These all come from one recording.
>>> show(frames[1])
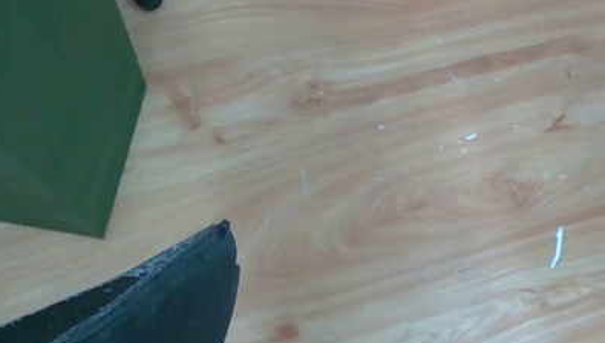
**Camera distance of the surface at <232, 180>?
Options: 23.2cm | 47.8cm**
47.8cm

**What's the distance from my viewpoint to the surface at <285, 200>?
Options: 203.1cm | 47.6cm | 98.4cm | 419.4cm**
47.6cm

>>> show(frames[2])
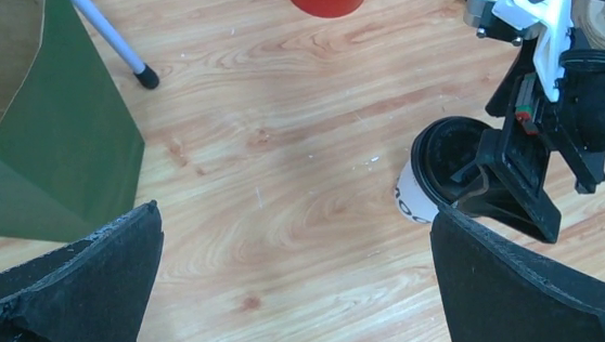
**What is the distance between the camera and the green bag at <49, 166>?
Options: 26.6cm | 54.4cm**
26.6cm

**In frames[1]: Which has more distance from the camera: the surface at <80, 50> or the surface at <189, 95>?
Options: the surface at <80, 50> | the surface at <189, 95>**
the surface at <189, 95>

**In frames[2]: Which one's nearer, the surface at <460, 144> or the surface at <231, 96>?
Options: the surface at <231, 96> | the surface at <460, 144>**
the surface at <460, 144>

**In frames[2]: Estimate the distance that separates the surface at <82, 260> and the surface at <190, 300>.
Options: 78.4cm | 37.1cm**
37.1cm

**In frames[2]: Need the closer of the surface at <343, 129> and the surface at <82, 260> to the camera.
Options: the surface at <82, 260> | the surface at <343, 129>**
the surface at <82, 260>

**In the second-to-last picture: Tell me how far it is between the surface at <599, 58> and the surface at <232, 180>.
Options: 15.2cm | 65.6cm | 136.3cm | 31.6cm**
31.6cm

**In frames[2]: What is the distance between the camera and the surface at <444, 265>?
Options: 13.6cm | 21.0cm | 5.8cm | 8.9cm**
13.6cm

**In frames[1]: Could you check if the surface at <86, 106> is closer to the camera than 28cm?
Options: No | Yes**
No

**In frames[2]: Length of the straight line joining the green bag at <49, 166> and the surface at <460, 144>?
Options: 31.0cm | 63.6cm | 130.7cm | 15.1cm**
31.0cm

